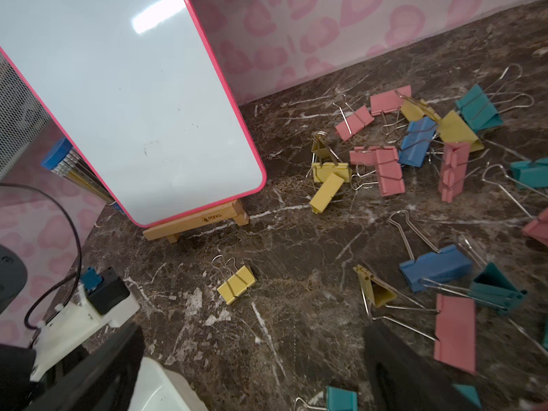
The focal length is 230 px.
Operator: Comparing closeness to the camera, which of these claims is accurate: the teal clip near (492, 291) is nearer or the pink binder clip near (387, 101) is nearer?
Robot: the teal clip is nearer
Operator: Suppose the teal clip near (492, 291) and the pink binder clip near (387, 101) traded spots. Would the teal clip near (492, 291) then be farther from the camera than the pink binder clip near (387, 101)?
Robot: yes
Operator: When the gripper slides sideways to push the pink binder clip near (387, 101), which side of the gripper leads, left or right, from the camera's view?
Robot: right
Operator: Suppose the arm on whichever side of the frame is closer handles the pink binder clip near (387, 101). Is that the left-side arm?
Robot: no
